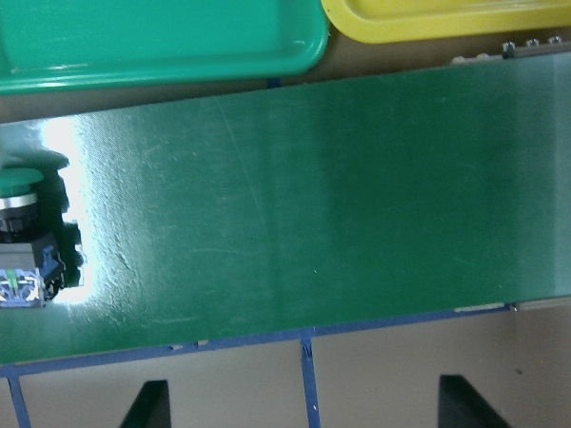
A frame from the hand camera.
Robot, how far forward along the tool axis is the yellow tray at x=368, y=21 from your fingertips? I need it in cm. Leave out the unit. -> 15.3
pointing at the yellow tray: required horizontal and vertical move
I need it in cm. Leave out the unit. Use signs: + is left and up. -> [-5.4, 17.9]
